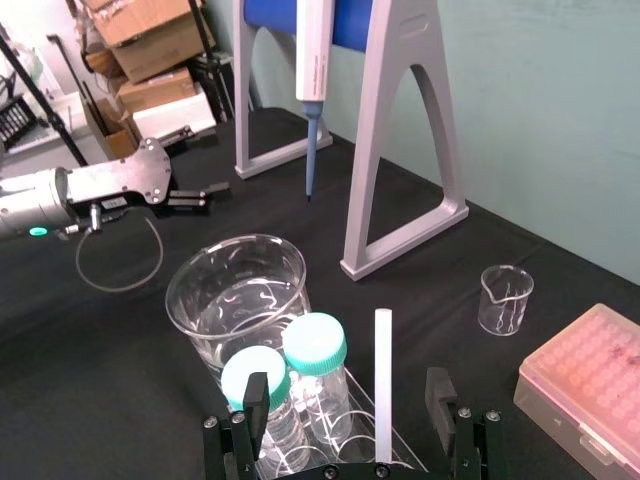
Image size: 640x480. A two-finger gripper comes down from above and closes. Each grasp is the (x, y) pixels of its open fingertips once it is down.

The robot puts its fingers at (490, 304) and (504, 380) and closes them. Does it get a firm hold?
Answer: No

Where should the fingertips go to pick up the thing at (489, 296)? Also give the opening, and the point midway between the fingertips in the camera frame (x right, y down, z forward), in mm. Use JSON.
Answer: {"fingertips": [[465, 296], [539, 315]], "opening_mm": 60, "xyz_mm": [150, 50, 332]}

